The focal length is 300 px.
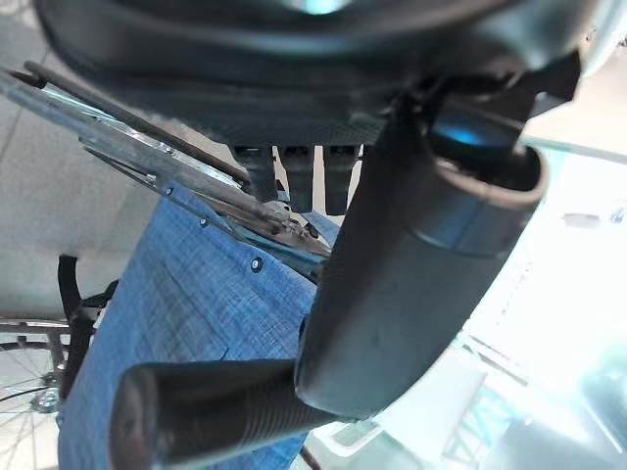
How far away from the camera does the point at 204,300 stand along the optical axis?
31.1 centimetres

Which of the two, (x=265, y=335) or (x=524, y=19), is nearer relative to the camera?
(x=524, y=19)

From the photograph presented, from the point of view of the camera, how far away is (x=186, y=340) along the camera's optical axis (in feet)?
1.01

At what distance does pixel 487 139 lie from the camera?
0.154ft

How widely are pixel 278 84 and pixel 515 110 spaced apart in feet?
0.12

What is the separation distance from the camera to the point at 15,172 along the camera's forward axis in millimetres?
561

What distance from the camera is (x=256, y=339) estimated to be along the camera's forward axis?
0.26m

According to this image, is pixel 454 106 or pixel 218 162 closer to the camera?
pixel 454 106

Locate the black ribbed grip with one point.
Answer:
(196,417)

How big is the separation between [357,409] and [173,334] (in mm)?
311

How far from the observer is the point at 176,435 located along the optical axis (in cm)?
6.4

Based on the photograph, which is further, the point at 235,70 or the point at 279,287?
the point at 279,287

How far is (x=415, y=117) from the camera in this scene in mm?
47

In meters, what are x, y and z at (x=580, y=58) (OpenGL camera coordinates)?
(0.040, 0.030, -0.047)

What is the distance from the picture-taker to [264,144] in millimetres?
77

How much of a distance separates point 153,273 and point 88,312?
1.012 ft

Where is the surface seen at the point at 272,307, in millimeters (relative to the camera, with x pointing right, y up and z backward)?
(-49, -55, -261)

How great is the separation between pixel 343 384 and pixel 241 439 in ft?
0.11
